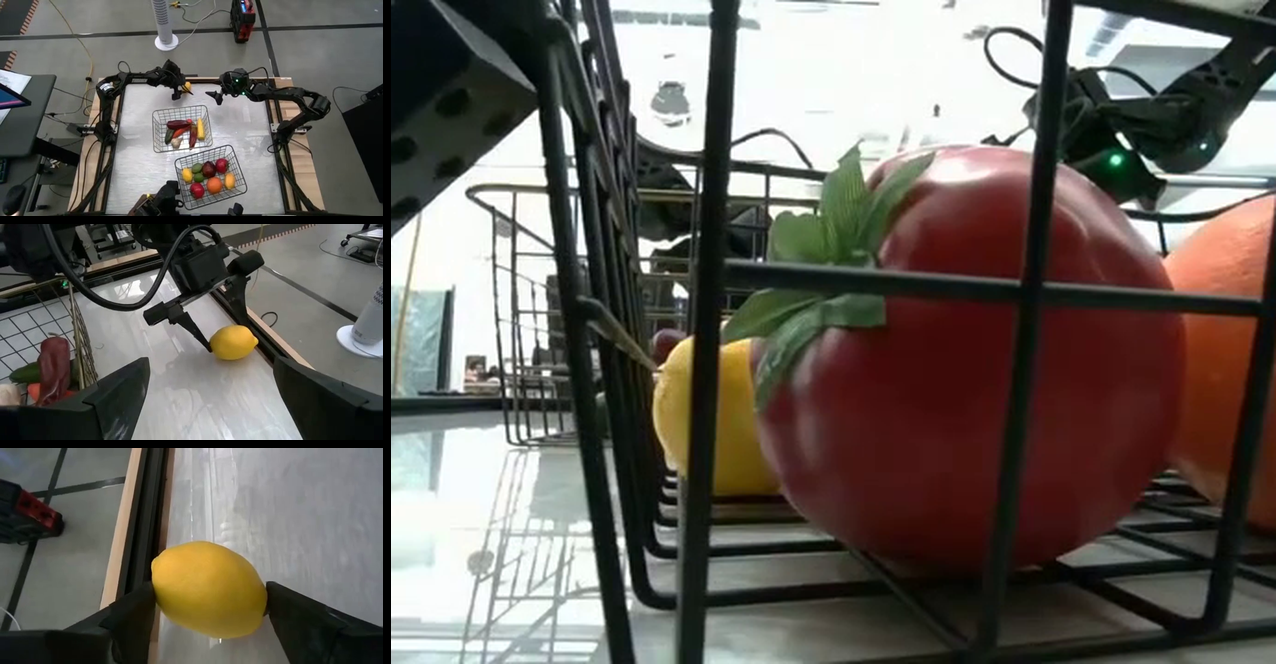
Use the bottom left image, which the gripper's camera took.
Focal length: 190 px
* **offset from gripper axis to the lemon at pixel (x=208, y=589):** 0.003 m left, 0.011 m up
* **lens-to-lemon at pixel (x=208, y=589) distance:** 0.091 m
